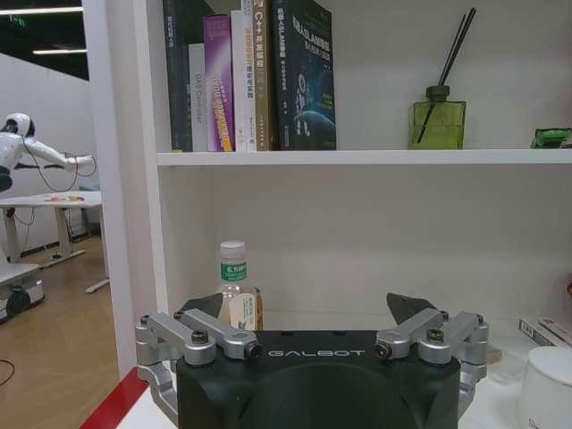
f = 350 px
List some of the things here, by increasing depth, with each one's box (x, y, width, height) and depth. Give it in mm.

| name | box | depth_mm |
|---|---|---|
| white cup | [519, 347, 53, 82] | 398 |
| white table | [117, 320, 421, 109] | 478 |
| brown book | [253, 0, 27, 151] | 515 |
| white book | [231, 11, 16, 142] | 524 |
| white book | [241, 0, 16, 152] | 536 |
| purple book | [204, 15, 31, 137] | 537 |
| white book | [189, 44, 19, 108] | 544 |
| clear plastic bottle | [219, 241, 43, 90] | 547 |
| dark blue book | [273, 0, 63, 150] | 559 |
| green glass diffuser bottle | [409, 85, 58, 65] | 641 |
| white box | [519, 318, 51, 31] | 653 |
| white table | [0, 191, 109, 102] | 2995 |

